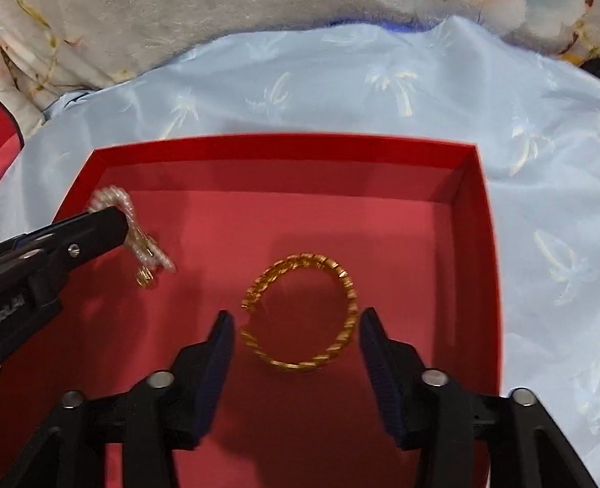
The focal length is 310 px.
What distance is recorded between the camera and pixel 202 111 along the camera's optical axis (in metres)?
0.225

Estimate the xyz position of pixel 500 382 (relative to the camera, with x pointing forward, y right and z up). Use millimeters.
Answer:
(81, 66, -45)

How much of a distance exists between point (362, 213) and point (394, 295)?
5.1cm

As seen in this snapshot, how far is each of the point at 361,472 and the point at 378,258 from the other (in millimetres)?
107

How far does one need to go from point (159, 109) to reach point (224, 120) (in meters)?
0.082

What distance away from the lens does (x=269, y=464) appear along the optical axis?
121 mm

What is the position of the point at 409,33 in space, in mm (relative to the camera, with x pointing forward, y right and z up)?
(221, 97, 184)

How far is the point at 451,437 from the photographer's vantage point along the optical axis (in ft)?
0.162

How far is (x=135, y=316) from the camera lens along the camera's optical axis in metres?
0.168

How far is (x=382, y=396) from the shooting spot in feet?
0.251

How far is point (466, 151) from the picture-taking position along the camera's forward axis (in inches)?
5.20

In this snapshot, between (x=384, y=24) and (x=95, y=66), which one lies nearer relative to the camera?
(x=384, y=24)

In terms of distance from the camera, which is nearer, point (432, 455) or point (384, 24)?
point (432, 455)

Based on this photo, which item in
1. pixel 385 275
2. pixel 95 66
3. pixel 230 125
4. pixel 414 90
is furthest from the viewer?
pixel 95 66

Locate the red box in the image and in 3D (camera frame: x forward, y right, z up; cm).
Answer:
(474, 255), at (12.4, 7.6, -0.5)

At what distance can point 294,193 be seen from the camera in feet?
0.618

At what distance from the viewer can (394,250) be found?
162 mm

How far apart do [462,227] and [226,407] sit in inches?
5.75
